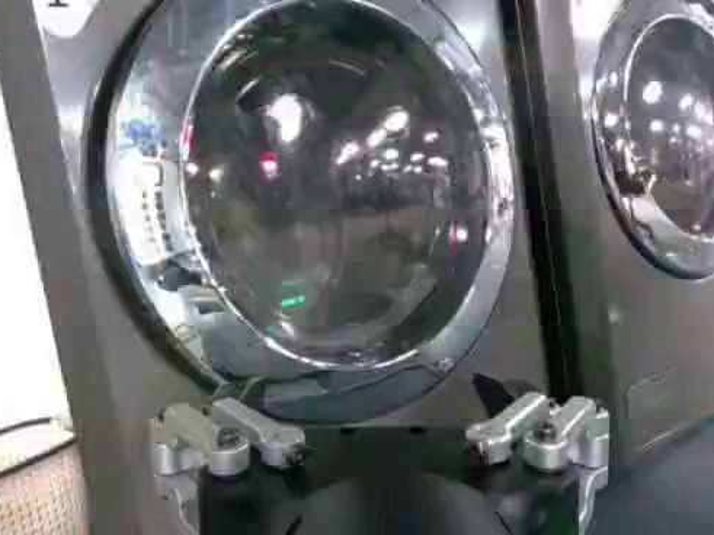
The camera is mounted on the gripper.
Measure the straight-line distance from pixel (67, 352) to pixel (692, 32). Use centimetres.

roughly 121.9 centimetres

In this picture, how far from the camera is pixel (37, 70)? Use centimetres.

roughly 42.1 centimetres

Is pixel (67, 352) farther from the camera than pixel (569, 374), or is it the other way around?

pixel (569, 374)

Camera distance of pixel (525, 130)? Use centimetres.

roughly 82.5 centimetres

Tell me how far into the scene pixel (692, 32) sits, measured from the camera. Use centimetres.

roughly 97.1 centimetres

I'd like to know which is nearer the camera: pixel (297, 413) or pixel (127, 195).

pixel (127, 195)

Checking: how far is pixel (37, 70) from pixel (525, 130)? Use centimetres.

roughly 70.3 centimetres

